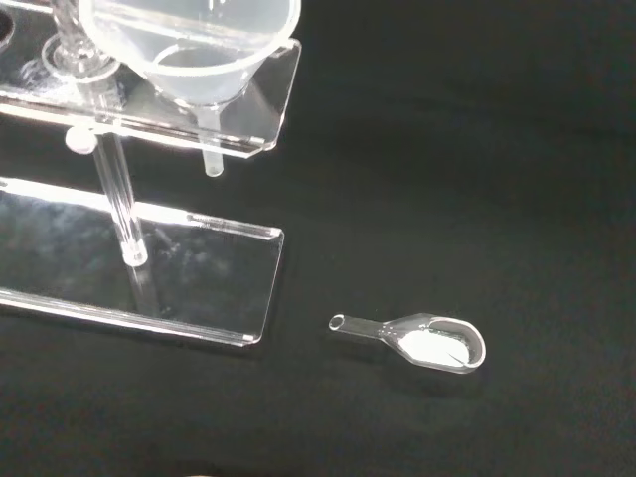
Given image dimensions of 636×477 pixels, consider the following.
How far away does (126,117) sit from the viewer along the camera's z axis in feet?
0.90

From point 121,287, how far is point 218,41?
0.21 meters

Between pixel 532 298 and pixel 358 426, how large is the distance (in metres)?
0.17

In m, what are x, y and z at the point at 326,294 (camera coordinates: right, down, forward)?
(0.004, 0.040, 0.439)

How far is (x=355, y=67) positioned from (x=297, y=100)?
7.6cm

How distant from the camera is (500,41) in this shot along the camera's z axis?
63.1 cm

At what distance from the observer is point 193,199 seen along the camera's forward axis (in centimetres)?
47.4

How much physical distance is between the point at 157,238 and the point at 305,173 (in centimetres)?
13.2

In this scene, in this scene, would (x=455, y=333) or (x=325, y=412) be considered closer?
(x=325, y=412)

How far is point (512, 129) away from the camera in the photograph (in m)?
0.56

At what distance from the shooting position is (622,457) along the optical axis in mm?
396

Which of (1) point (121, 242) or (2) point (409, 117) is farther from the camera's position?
(2) point (409, 117)

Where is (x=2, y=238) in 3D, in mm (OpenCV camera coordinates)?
(-226, 0, 435)

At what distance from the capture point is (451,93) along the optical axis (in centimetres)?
57.8

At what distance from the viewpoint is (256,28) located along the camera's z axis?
26.8cm

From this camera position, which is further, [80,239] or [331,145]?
[331,145]

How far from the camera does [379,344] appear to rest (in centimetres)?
42.2
